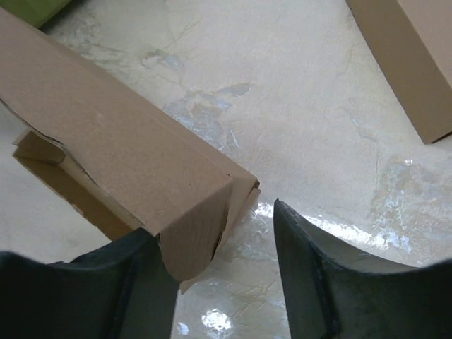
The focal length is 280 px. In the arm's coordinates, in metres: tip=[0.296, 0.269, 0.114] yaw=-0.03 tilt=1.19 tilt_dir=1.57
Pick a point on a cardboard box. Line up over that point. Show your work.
Cardboard box: pixel (407, 34)
Where the gripper would land: (240, 228)
Error right in the picture ≈ 0.144 m
Error up in the picture ≈ 0.153 m
Picture right, in the arm's axes = (cos(yaw), sin(yaw)) = (cos(-0.03), sin(-0.03)) = (1.000, -0.030)
Picture up, in the arm's axes = (-sin(yaw), cos(yaw)) = (0.030, 1.000)
Move = error right × picture right + error up × picture up = 0.144 × (1.000, -0.030) + 0.153 × (0.030, 1.000) = (0.149, 0.149) m
New position = tip + move = (0.296, 0.269) + (0.149, 0.149) = (0.445, 0.418) m
Length of the move = √(0.149² + 0.149²) = 0.211 m
Lined up before moving (within 0.02 m)? 0.211 ≥ 0.02, so no
